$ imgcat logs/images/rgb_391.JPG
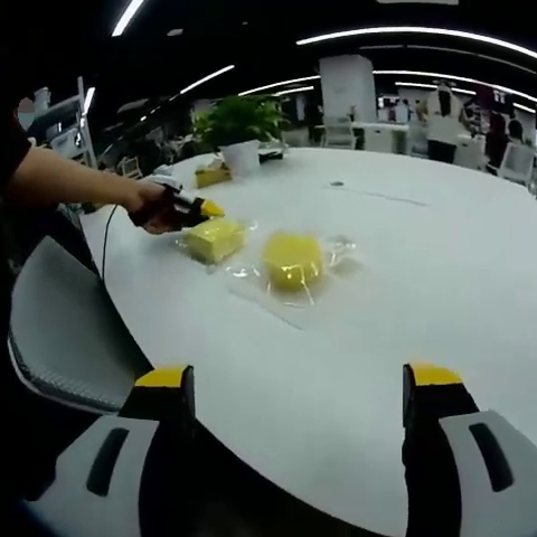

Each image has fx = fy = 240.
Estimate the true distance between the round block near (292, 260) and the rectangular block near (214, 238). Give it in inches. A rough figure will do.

6

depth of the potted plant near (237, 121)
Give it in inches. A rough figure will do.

28

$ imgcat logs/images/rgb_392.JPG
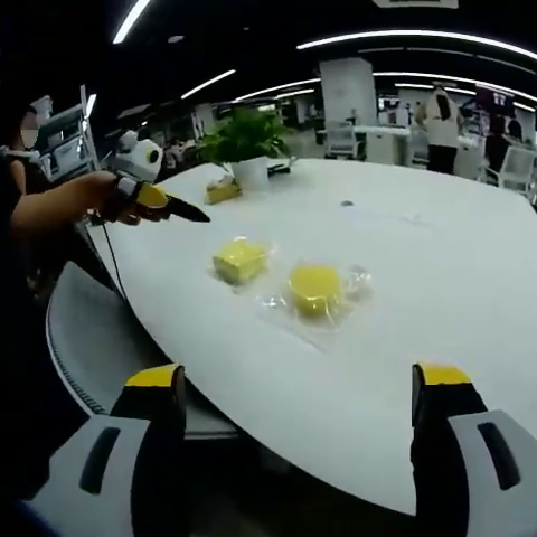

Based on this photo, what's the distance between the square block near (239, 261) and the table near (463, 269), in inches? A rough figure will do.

17

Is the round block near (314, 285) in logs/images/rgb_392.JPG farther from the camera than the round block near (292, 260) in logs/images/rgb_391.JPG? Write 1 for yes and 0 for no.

1

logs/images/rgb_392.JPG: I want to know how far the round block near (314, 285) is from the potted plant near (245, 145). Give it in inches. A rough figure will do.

27

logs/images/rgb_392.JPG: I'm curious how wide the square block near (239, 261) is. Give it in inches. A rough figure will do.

4

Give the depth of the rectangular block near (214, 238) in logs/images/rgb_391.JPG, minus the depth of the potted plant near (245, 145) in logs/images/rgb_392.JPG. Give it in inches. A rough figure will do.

-17

